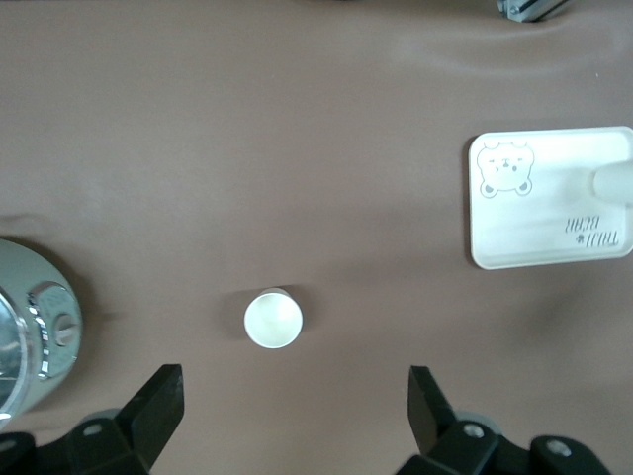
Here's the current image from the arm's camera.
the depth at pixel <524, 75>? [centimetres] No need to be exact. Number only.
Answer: 62
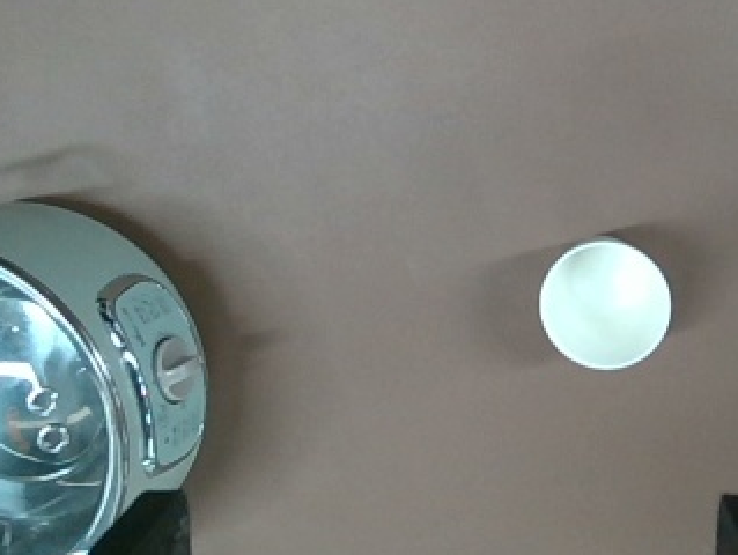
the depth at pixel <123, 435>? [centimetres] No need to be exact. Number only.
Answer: 55
